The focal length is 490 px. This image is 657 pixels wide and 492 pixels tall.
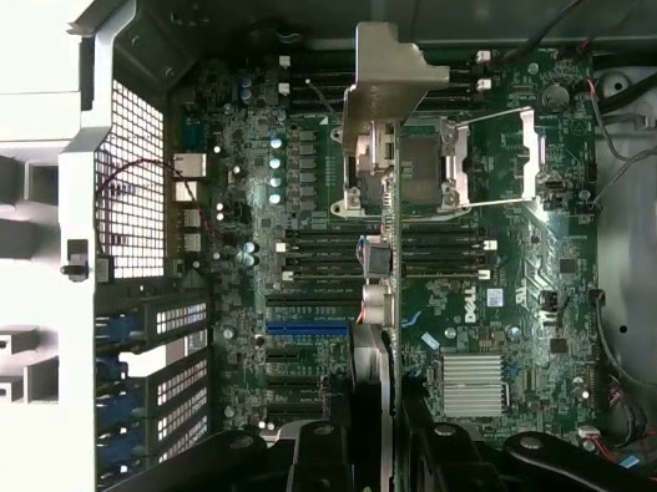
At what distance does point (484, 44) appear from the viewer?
1.175 feet

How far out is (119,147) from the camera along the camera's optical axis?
273 millimetres

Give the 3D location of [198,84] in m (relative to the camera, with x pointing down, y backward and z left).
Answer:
(-0.123, -0.376, 0.098)

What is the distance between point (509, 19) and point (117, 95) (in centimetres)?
25.2

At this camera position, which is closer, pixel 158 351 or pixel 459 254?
pixel 158 351

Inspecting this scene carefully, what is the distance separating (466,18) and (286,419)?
1.023 ft

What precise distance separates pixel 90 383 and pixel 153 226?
0.126 m

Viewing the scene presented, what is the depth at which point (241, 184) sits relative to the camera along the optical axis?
0.377 m

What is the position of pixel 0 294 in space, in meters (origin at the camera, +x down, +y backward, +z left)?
(0.039, -0.403, 0.265)

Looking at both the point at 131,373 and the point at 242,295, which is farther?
the point at 242,295

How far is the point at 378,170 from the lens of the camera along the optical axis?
15.1 centimetres

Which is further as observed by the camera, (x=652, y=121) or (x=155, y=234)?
(x=652, y=121)

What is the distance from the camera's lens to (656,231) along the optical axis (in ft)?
1.184

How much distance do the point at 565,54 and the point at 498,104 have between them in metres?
0.062

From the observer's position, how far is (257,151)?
377 mm

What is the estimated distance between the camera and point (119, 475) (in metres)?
0.258

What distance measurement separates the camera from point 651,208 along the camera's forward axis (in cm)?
36.1

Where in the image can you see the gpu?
(388,90)
